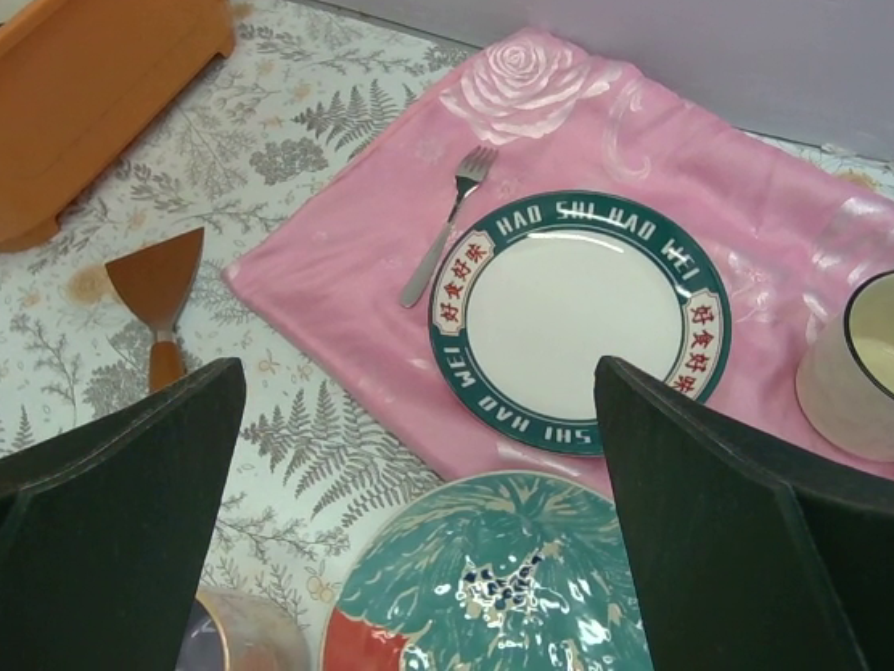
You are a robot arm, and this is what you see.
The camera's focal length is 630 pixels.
The pale mug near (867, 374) should sit in the middle of the final image. Adding canvas is not allowed, only trimming: which side, right or left? left
Which side of the pale mug would you tap to send it away from the middle of the picture, left or right? left
